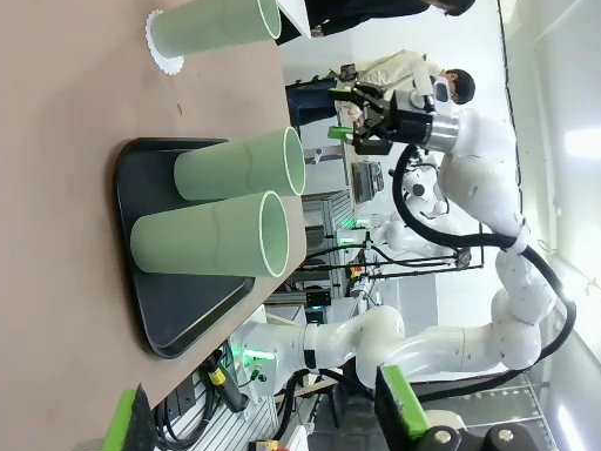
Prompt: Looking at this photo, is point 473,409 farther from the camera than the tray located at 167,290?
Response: Yes

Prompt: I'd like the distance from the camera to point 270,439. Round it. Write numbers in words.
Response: One hundred three centimetres

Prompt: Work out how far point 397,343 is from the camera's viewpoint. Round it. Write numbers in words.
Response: Ninety centimetres

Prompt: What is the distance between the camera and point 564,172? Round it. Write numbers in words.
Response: Three hundred eighty-three centimetres

